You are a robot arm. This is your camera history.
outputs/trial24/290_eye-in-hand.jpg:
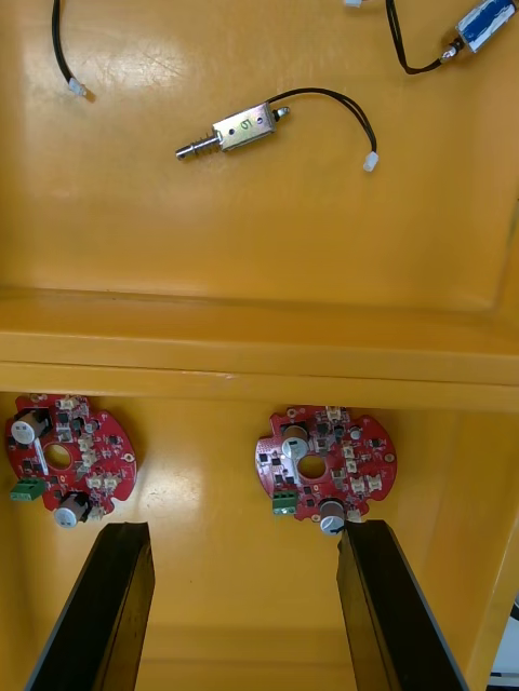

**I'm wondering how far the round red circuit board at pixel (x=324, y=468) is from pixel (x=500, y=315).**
144 millimetres

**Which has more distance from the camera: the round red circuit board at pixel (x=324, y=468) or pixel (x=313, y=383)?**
The round red circuit board at pixel (x=324, y=468)

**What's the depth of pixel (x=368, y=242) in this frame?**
244 millimetres

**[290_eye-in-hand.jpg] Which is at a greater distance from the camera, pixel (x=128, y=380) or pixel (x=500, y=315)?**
Pixel (x=500, y=315)

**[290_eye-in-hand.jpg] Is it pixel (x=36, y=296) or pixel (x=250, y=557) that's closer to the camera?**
Pixel (x=36, y=296)

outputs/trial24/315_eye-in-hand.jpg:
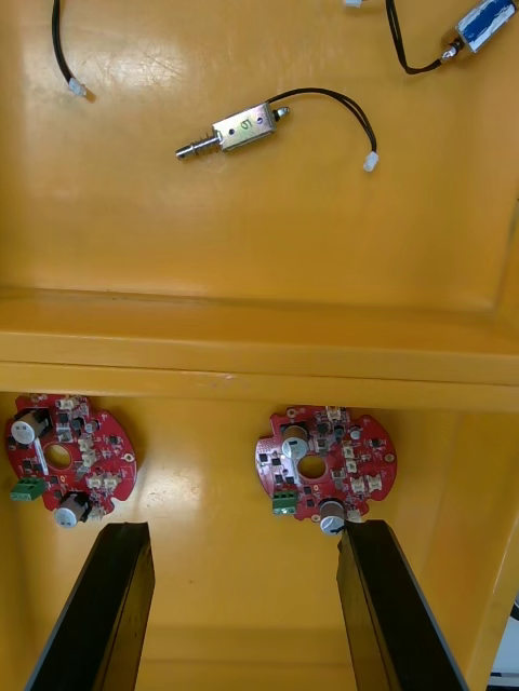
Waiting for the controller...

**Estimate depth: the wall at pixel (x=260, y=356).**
197 millimetres

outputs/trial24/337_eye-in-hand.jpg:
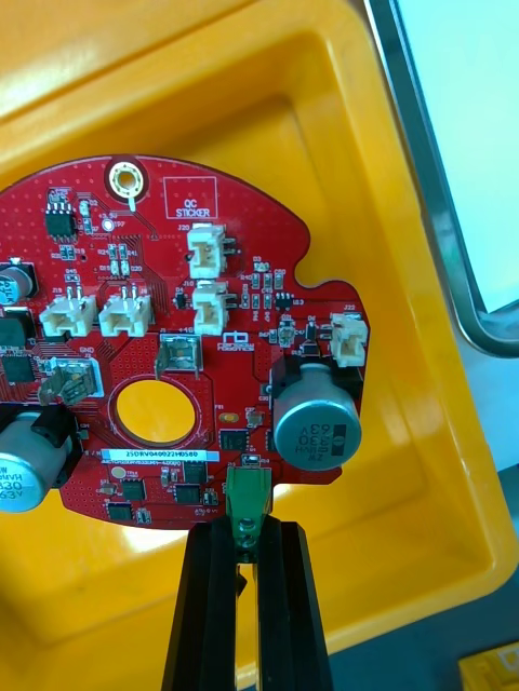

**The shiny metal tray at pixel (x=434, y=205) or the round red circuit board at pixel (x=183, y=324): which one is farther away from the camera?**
The shiny metal tray

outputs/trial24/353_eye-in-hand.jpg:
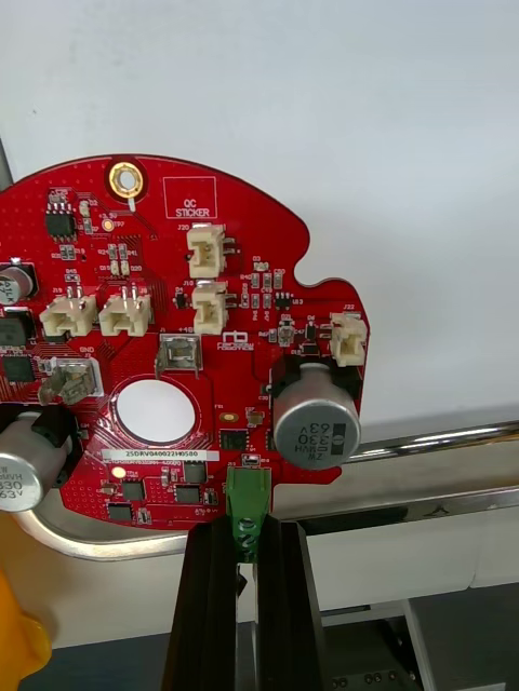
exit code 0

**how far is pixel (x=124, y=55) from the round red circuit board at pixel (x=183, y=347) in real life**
105 millimetres

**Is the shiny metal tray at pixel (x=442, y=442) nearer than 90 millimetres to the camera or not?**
Nope

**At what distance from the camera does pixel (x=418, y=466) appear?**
193 millimetres

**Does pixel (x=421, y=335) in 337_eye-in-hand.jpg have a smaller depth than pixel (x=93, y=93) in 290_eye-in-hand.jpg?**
Yep

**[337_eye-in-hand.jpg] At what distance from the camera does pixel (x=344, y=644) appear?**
238 millimetres

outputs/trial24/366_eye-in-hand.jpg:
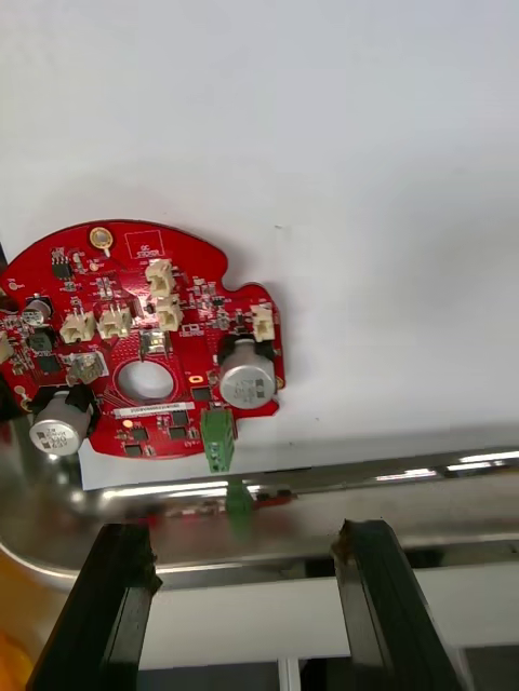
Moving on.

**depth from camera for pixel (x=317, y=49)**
111 millimetres

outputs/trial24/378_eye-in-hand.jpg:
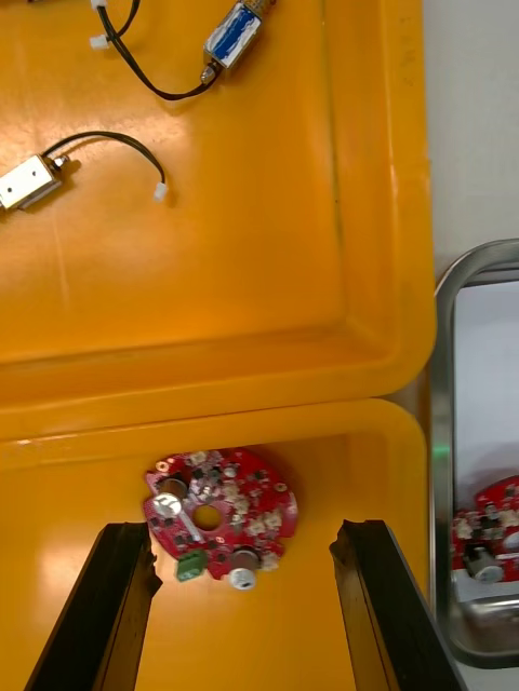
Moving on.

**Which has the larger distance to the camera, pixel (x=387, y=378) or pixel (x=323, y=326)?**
Pixel (x=323, y=326)

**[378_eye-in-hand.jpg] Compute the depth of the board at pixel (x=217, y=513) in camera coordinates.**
258 millimetres

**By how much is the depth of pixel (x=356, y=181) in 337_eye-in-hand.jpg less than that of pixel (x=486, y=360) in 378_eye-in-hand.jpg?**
67 millimetres

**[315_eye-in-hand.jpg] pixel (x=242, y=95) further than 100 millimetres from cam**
Yep

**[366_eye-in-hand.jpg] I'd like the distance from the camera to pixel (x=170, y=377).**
142 millimetres

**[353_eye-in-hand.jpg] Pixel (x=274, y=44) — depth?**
141 millimetres

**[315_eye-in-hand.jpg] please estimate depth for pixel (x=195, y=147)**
219 millimetres

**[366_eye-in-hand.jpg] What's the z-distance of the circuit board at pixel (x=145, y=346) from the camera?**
133 millimetres

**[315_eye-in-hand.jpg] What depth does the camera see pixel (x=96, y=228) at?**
239 millimetres

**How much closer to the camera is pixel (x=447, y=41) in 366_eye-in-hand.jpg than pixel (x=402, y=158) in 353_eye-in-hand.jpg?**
47 millimetres

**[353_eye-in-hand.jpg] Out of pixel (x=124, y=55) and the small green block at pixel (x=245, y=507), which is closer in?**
The small green block at pixel (x=245, y=507)

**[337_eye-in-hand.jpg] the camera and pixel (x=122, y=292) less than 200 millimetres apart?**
Yep

